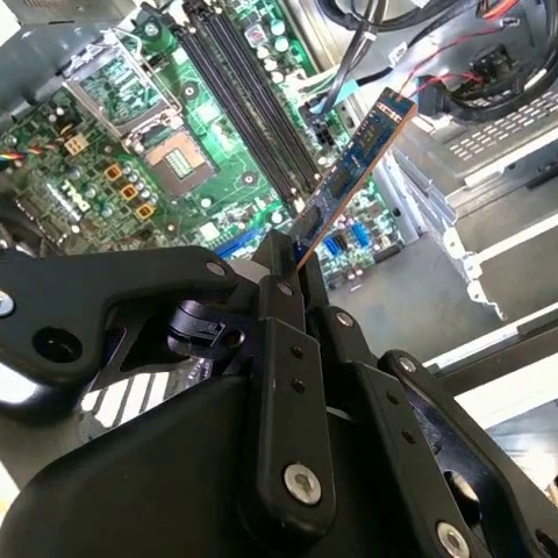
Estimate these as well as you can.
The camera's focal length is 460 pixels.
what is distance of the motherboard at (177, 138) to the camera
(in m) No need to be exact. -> ~0.34 metres
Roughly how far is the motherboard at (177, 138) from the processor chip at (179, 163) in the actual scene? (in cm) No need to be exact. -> ~2 centimetres
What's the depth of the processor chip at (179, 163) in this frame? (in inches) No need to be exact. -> ~14 inches
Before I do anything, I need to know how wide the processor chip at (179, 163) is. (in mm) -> ~41 millimetres
